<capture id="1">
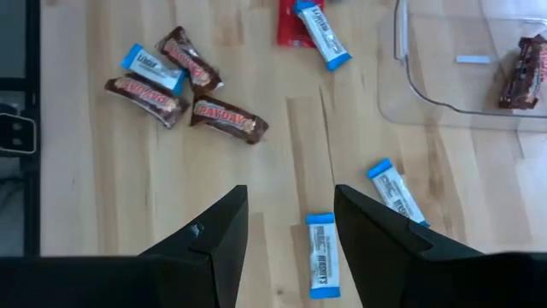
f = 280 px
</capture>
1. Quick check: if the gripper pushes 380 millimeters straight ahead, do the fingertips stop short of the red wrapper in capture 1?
no
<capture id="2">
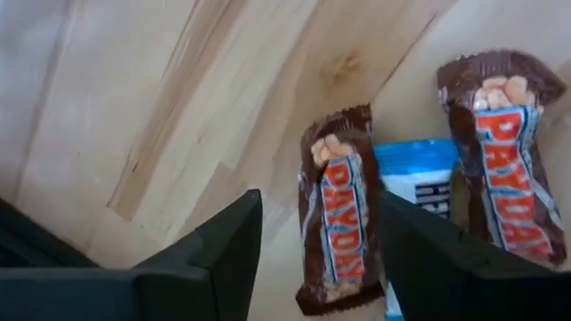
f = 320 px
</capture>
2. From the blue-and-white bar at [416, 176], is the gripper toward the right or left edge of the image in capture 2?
left
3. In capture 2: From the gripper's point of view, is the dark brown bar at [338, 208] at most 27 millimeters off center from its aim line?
yes
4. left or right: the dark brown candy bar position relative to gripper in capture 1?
left
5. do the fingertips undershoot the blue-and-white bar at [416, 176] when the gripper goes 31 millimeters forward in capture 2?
no
